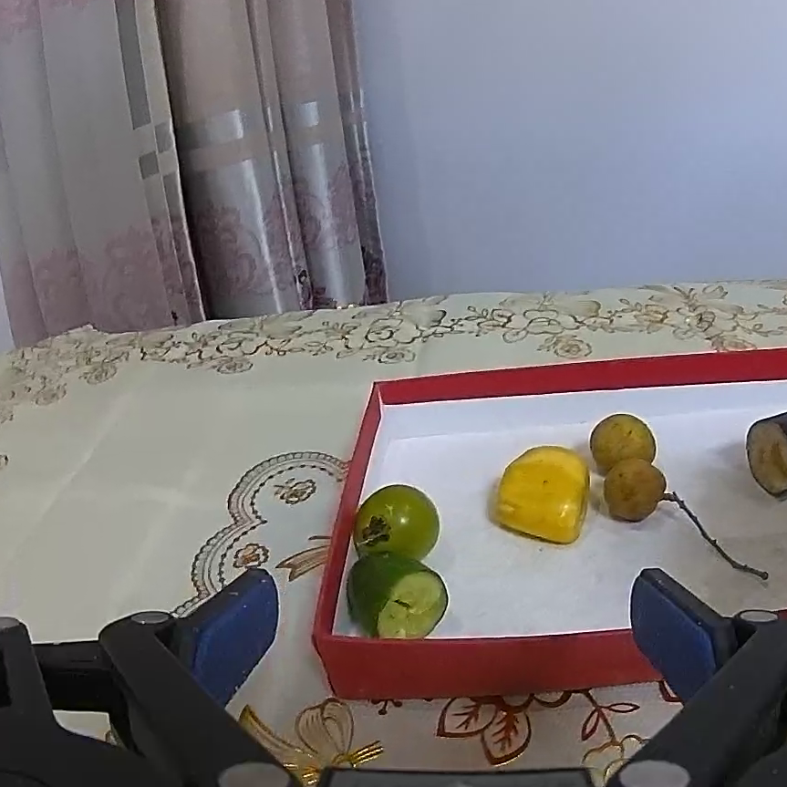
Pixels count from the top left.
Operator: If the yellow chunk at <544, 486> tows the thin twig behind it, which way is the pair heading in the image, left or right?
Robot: Left.
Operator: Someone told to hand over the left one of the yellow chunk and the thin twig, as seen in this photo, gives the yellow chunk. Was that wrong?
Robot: No.
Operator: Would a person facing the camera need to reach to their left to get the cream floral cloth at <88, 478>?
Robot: No.
